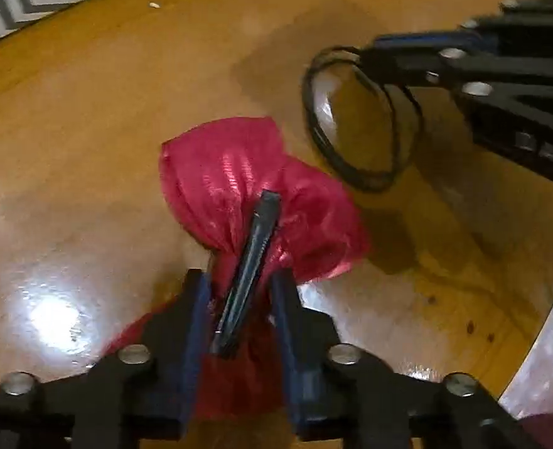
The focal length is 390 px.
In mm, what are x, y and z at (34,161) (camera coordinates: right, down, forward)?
(-93, -23, 126)

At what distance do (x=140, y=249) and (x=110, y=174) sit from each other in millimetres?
31

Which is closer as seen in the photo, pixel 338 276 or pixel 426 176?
pixel 338 276

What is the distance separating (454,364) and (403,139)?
0.349 feet

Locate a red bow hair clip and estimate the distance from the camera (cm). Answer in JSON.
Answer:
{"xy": [242, 194], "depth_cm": 13.1}

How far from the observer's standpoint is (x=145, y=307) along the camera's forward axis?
12.8 centimetres

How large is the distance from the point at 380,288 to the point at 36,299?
131 mm

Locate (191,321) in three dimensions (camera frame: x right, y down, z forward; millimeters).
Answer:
(-21, 25, 93)

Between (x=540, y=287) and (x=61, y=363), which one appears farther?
(x=540, y=287)

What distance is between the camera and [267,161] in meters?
0.14

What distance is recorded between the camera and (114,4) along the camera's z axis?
148 millimetres

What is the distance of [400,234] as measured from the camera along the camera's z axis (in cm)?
15.9

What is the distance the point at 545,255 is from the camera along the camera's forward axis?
181mm

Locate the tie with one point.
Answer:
(343, 137)

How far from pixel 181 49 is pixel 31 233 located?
9.9 centimetres

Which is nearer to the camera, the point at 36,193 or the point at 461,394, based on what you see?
the point at 461,394

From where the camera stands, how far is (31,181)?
0.12 m

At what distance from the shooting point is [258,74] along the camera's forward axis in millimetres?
158

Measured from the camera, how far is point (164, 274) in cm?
13.2
